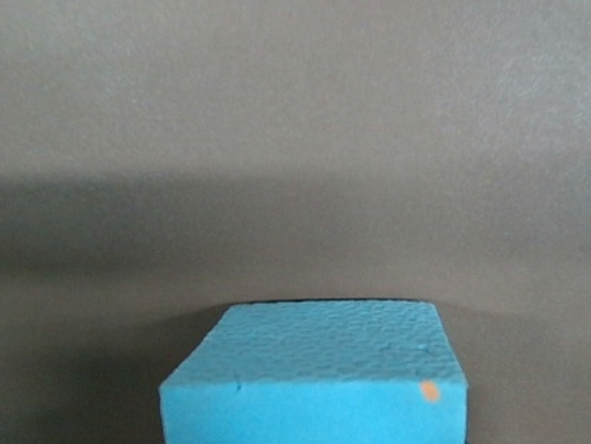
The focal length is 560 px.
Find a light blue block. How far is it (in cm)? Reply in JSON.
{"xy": [345, 391], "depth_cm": 10.0}
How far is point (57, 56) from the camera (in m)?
0.16
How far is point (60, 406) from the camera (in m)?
0.17
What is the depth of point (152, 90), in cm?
16.0
